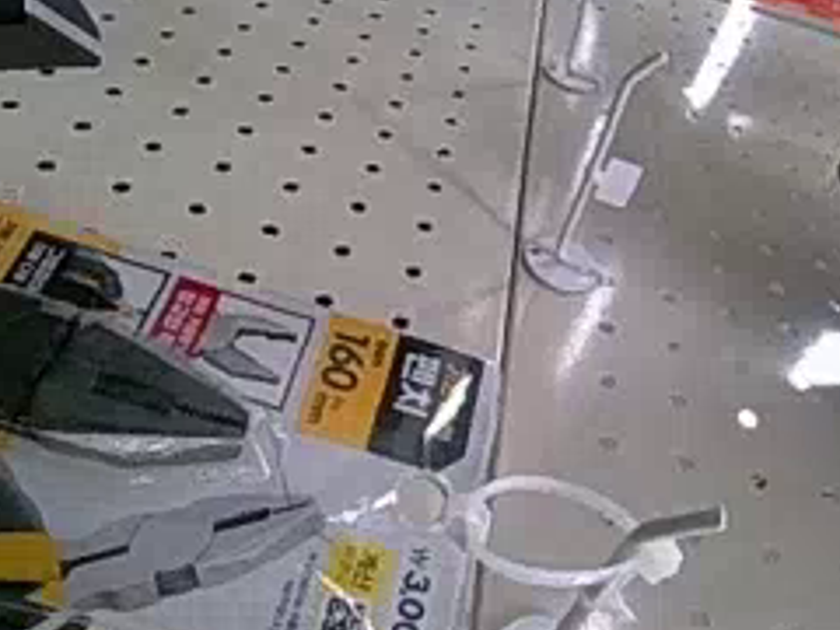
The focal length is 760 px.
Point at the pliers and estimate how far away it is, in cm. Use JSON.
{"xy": [159, 554], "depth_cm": 12.4}
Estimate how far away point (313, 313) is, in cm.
15.8
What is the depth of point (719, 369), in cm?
30.8
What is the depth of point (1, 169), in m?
0.276
